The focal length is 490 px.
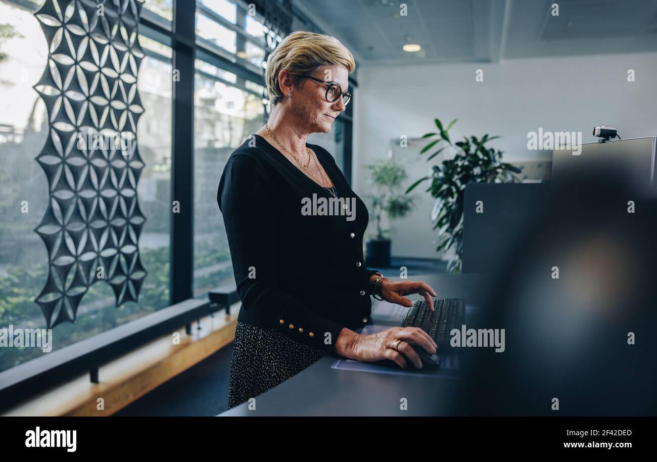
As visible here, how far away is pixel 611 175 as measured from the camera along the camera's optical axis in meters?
1.16

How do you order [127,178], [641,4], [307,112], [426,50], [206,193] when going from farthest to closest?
[426,50]
[641,4]
[206,193]
[127,178]
[307,112]

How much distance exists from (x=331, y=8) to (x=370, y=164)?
10.2ft

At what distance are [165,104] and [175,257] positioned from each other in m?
1.02

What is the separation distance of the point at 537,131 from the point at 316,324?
282 inches

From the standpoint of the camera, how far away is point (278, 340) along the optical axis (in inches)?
44.7

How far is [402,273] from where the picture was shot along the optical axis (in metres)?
2.28

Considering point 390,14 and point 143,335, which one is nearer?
point 143,335

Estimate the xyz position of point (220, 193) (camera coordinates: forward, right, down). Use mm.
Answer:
(1062, -233, -81)

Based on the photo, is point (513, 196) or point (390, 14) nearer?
point (513, 196)

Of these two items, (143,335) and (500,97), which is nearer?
(143,335)

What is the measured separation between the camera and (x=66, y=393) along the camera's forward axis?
2.33m

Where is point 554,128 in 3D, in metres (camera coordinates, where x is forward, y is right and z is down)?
(7.11, 3.26, -1.48)

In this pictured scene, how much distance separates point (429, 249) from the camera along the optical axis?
25.8ft

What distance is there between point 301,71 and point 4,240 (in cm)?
172

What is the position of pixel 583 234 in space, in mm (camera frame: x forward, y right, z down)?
(1104, 571, 7)

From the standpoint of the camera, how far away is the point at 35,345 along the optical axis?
2.26 m

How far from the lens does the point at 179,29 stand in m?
3.28

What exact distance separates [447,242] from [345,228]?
9.88 ft

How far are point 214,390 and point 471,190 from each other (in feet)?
6.01

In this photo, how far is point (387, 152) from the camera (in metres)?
7.96

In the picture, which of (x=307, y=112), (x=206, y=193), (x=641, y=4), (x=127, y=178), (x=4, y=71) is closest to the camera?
(x=307, y=112)

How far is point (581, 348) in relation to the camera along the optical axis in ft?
3.16
